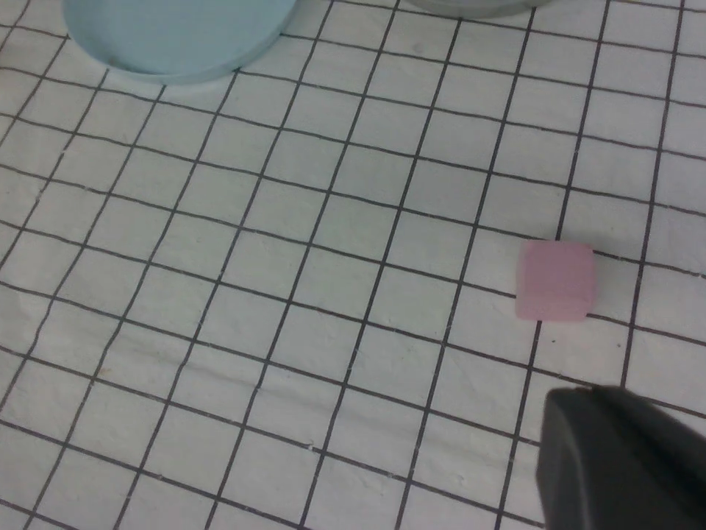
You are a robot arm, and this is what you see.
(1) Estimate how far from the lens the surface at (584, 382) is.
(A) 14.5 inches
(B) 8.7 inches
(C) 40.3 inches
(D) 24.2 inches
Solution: (A)
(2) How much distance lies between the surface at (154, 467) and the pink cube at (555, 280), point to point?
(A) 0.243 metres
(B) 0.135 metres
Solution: (A)
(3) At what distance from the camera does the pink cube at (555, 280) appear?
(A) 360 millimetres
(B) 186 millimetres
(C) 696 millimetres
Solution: (A)
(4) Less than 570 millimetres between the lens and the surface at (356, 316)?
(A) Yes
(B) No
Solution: (A)
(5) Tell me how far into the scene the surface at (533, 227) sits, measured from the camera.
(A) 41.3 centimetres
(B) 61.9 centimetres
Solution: (A)
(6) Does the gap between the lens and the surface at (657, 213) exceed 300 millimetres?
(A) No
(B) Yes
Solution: (B)
